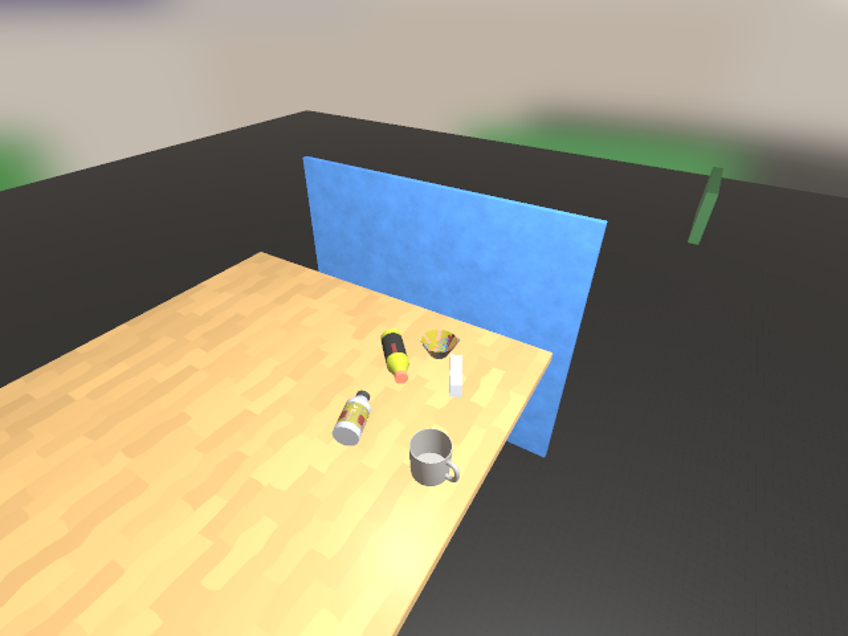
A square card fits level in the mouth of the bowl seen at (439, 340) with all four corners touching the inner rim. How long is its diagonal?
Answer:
3.4 inches
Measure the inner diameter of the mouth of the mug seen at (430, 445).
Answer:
3.0 inches
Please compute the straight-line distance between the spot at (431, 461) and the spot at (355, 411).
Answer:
7.0 inches
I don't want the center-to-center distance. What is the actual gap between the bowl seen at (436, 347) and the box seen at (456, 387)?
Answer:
0.4 inches
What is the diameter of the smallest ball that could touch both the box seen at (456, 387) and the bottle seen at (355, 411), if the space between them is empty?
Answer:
6.8 inches
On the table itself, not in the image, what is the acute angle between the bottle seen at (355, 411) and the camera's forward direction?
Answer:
11°
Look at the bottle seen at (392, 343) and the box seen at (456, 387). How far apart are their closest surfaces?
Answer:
3.7 inches
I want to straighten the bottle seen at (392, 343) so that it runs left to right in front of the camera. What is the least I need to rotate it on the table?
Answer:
78°
